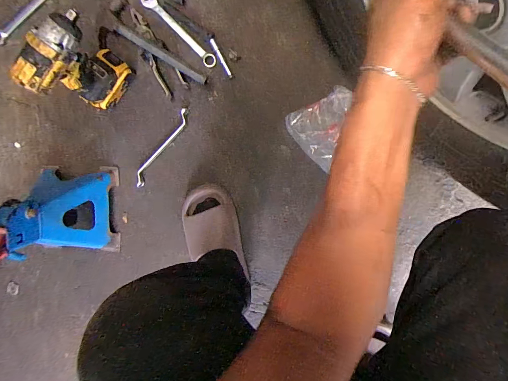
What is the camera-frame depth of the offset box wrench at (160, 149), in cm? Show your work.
Edges: (188, 110), (136, 184)
Real size across the line of sight ≈ 20.5 cm
Size in the image = sqrt((188 - 136)^2 + (184 - 110)^2) = 90 px
Focal length ≈ 310 px
Depth = focal length * real size / size in the image = 310 * 20.5 / 90 = 70.6 cm
